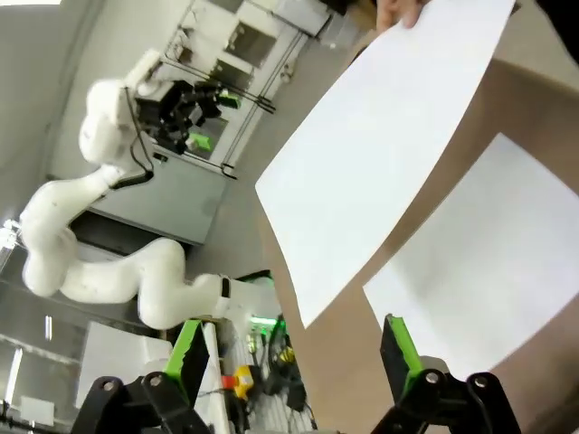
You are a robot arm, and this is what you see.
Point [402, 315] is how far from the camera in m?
about 0.40 m
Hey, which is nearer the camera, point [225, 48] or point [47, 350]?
point [47, 350]
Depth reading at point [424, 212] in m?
about 0.42 m
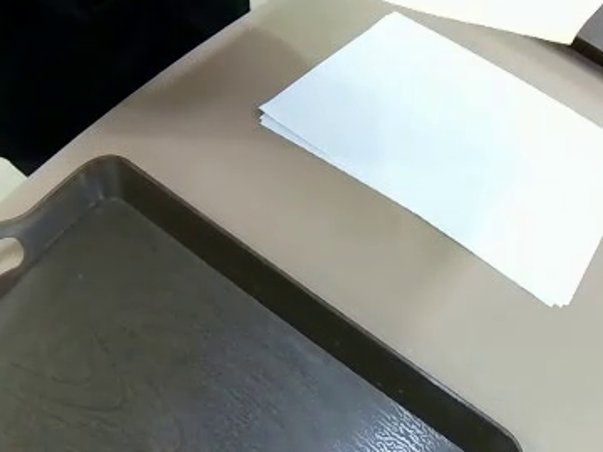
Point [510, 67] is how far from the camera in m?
about 0.58 m
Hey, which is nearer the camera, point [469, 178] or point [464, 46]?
point [469, 178]
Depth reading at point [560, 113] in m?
about 0.55 m
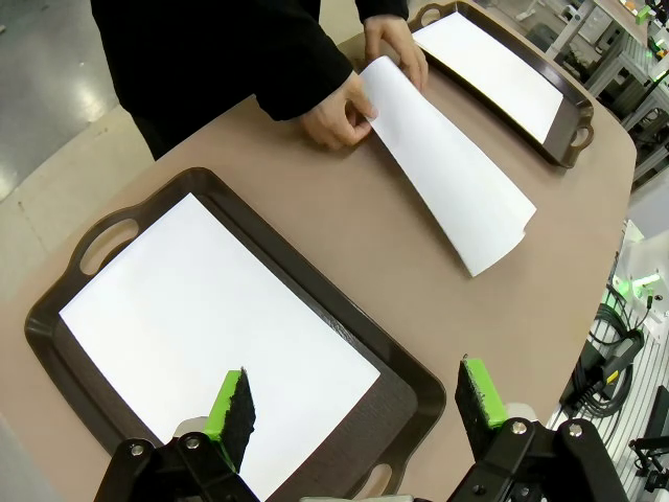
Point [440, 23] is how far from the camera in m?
about 0.65 m
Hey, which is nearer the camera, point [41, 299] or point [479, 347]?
point [41, 299]
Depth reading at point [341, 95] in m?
about 0.42 m
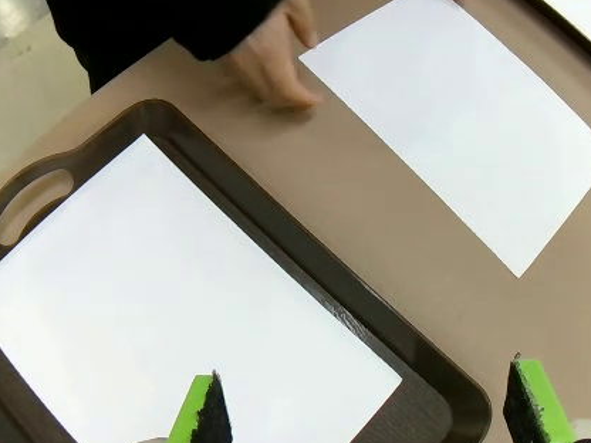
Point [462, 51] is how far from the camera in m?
about 0.51 m
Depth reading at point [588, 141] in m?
about 0.50 m
